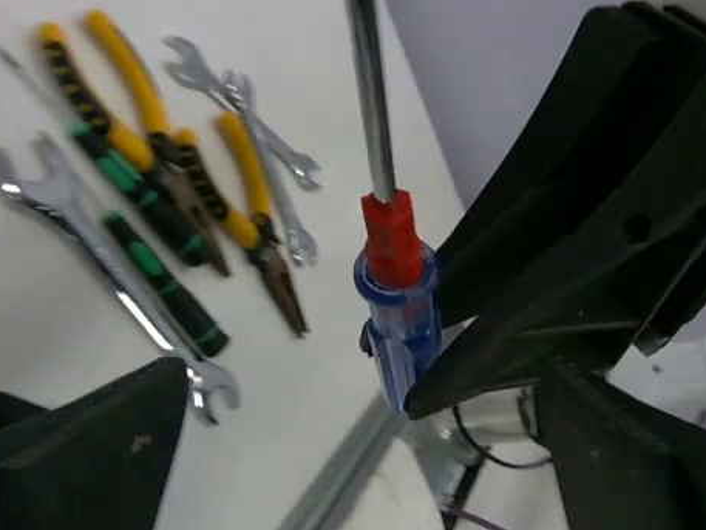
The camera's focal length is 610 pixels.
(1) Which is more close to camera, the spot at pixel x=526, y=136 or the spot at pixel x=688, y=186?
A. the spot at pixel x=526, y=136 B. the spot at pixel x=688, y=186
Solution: B
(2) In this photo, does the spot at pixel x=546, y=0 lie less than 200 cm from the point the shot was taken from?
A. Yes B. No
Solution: A
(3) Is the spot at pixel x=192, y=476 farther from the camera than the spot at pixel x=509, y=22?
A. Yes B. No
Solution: B
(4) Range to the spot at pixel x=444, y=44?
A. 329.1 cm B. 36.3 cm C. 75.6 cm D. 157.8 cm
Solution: C
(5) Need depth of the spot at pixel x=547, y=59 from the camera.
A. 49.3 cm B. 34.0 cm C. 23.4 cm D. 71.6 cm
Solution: D
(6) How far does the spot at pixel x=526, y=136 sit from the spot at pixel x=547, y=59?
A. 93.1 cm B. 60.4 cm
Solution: B
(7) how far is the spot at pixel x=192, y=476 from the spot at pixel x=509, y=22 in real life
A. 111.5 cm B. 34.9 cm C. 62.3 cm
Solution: C
